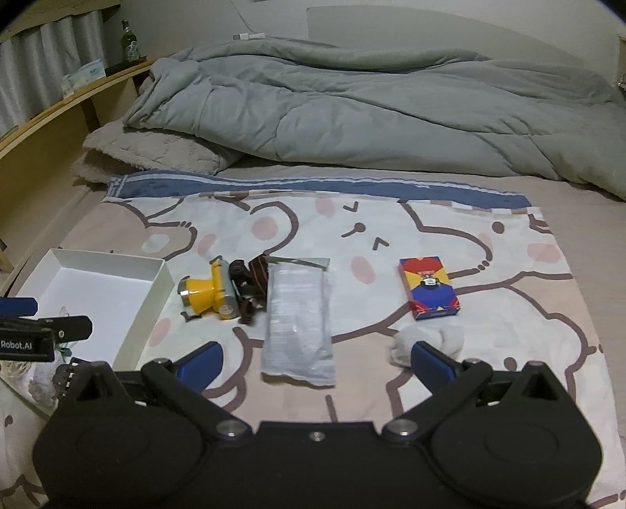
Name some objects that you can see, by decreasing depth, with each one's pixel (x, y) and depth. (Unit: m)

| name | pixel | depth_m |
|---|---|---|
| beige fluffy pillow | [115, 148] | 0.546 |
| gray comforter | [457, 111] | 0.544 |
| white box | [123, 297] | 0.388 |
| yellow headlamp | [217, 294] | 0.338 |
| clear plastic package | [297, 345] | 0.298 |
| white cloth | [449, 340] | 0.275 |

